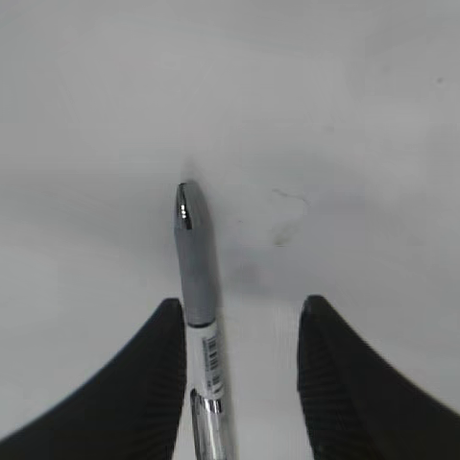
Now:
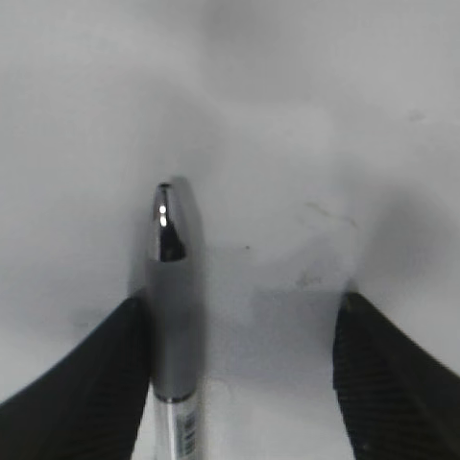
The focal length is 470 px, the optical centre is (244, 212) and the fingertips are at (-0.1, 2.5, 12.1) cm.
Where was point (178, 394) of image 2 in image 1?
[201, 321]
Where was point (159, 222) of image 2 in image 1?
[181, 215]
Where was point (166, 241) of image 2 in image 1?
[185, 222]
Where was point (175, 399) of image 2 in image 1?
[200, 325]
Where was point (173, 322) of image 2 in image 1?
[194, 269]
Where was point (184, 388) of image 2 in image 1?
[206, 318]
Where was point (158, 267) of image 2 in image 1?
[182, 233]
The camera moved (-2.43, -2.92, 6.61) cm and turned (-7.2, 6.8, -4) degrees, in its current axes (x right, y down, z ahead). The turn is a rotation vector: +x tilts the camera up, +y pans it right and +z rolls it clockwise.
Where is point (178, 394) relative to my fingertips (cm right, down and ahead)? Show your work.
Same point in image 1: (201, 321)
Lens distortion: small
Without the rotation = (201, 321) rotated by (7.2, -6.8, 4) degrees = (140, 256)
Disparity in y = 256 - 394 = -138 px
Pixels from centre = 256 - 212 = 44 px
Depth = (focal length × move down - pixels from centre × move ahead) / disparity = (470 × (-2.92) - 44 × 6.61) / (-138) = (-1372.4 - 290.84) / (-138) = -1663.24 / (-138) = 12.1 cm
Right of the camera = (x - centre x) × depth / focal length = (178 - 244) × 12.1 / 470 = -1.7 cm
Down from the camera = (y - centre y) × depth / focal length = (394 - 212) × 12.1 / 470 = 4.7 cm
From the fingertips = (right, down, depth) - fingertips = (-1.7, 4.7, 12.1) - (-0.1, 2.5, 12.1) = (-1.6, 2.2, 0.0) cm
Between the fingers? no
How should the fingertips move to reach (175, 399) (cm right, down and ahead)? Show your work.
Same point in image 1: (200, 325)
Lens distortion: small
Without the rotation = (200, 325) rotated by (7.2, -6.8, 4) degrees = (139, 260)
Disparity in y = 260 - 399 = -139 px
Pixels from centre = 260 - 212 = 48 px
Depth = (focal length × move down - pixels from centre × move ahead) / disparity = (470 × (-2.92) - 48 × 6.61) / (-139) = (-1372.4 - 317.28) / (-139) = -1689.68 / (-139) = 12.2 cm
Right of the camera = (x - centre x) × depth / focal length = (175 - 244) × 12.2 / 470 = -1.8 cm
Down from the camera = (y - centre y) × depth / focal length = (399 - 212) × 12.2 / 470 = 4.9 cm
From the fingertips = (right, down, depth) - fingertips = (-1.8, 4.9, 12.2) - (-0.1, 2.5, 12.1) = (-1.7, 2.4, 0.1) cm
Between the fingers? no
